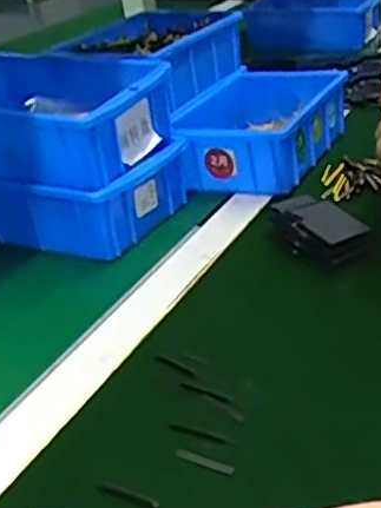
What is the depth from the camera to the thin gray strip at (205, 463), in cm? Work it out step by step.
Opposite edges: (175, 452), (233, 472)
Real span parallel to the image plane ≈ 3.3 cm
Apparent span = √((233 - 175)² + (472 - 452)²) = 61 px
Focal length ≈ 730 px
Depth = focal length · real span / apparent span = 730 · 3.3 / 61 = 39.5 cm
